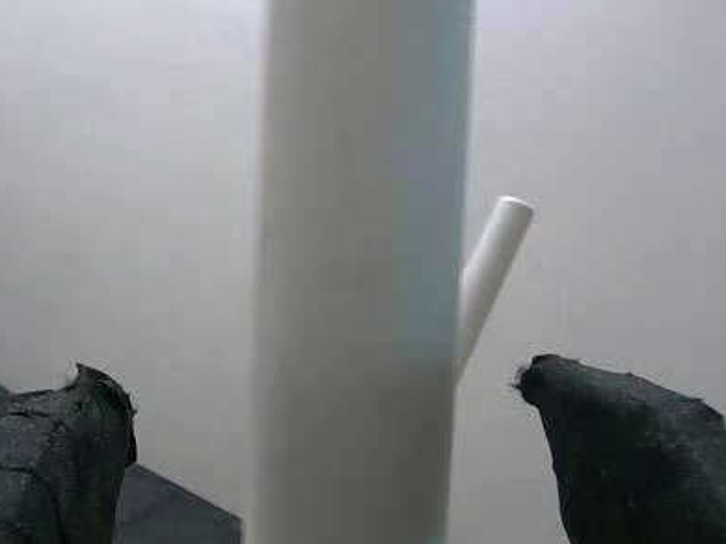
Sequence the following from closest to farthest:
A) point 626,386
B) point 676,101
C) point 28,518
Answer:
point 28,518 < point 626,386 < point 676,101

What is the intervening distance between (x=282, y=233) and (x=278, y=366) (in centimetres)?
1.7

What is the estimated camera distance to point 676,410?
0.263 feet

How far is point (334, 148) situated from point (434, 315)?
2.4 centimetres

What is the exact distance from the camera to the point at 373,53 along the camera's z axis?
0.310 ft

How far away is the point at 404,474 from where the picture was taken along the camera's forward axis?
0.095 metres

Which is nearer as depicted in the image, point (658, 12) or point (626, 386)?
point (626, 386)

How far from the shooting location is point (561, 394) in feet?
0.318

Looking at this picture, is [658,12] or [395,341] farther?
[658,12]

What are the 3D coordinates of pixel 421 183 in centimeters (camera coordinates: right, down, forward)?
(0.7, -1.1, 9.6)

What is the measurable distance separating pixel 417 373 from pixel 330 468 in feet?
0.053

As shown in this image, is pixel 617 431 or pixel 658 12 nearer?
pixel 617 431

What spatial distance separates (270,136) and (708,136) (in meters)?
0.916

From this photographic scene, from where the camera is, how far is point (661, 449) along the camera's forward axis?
7.7 centimetres

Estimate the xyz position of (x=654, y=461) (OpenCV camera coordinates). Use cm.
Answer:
(2.9, 1.9, 7.7)

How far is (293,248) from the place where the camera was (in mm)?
94

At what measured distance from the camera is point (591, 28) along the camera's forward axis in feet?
3.037

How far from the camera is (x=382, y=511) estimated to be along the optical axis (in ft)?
0.305

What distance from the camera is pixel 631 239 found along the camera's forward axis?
2.963 feet

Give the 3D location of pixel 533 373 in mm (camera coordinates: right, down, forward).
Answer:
(23, 14, 104)

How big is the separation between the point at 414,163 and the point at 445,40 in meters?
0.016

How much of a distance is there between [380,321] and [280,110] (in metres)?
0.029

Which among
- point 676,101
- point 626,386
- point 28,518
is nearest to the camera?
point 28,518
